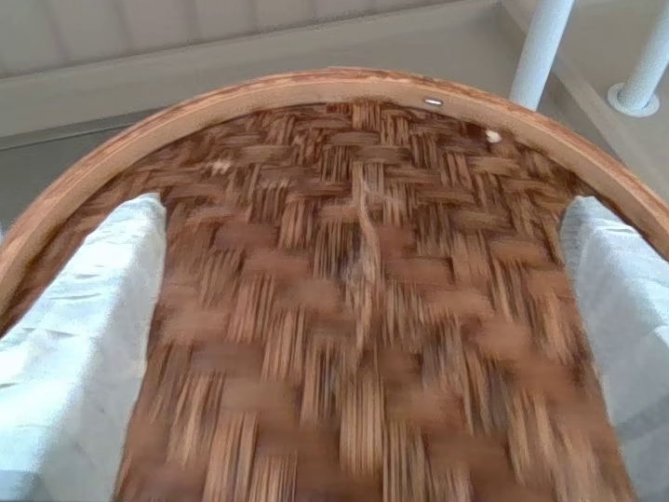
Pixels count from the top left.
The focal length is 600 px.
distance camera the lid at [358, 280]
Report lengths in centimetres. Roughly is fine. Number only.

21

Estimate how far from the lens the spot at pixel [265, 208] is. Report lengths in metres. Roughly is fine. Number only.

0.23

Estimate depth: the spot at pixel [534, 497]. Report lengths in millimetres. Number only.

167

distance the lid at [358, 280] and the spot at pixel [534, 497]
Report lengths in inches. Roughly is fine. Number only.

3

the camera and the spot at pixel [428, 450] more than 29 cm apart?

no

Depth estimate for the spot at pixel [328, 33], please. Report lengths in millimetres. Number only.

716

